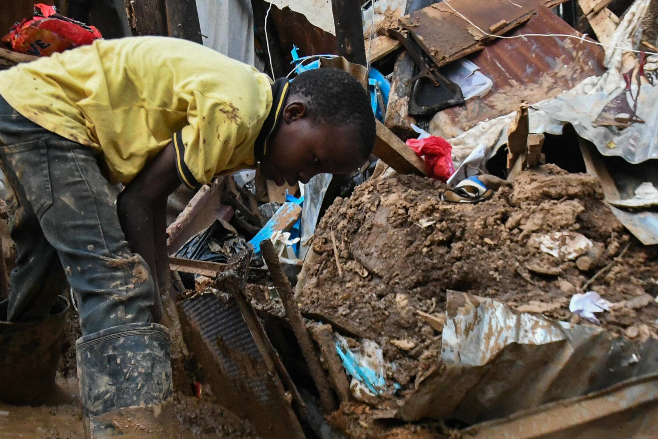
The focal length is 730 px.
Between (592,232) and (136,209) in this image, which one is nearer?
(136,209)

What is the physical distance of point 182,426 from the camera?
106 inches

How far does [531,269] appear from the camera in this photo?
3061 millimetres

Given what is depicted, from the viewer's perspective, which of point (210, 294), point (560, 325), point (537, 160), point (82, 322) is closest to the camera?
point (82, 322)

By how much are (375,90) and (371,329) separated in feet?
9.93

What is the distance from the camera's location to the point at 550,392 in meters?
2.35

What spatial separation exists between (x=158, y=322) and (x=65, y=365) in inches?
53.3

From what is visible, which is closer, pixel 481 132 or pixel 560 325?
pixel 560 325

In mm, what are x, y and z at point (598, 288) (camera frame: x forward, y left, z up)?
(2965, -1081, -280)

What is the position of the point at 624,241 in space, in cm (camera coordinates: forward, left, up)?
(320, -127, -10)

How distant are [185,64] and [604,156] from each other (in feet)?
7.83

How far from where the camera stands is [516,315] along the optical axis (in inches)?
91.5

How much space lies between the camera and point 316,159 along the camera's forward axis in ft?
7.11

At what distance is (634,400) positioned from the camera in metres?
2.27

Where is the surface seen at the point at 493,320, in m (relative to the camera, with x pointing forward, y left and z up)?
(2.30, -0.51, -0.32)

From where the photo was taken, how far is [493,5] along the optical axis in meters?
6.00

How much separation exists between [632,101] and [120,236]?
299 cm

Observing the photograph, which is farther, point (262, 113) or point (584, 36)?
point (584, 36)

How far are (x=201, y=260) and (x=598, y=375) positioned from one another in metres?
2.21

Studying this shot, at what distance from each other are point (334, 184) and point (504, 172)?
3.23 ft

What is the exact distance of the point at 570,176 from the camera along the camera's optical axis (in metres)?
3.44

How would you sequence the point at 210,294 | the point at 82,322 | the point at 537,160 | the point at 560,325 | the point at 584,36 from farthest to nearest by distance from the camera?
1. the point at 584,36
2. the point at 537,160
3. the point at 210,294
4. the point at 560,325
5. the point at 82,322

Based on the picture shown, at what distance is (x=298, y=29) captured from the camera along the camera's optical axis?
20.3 ft
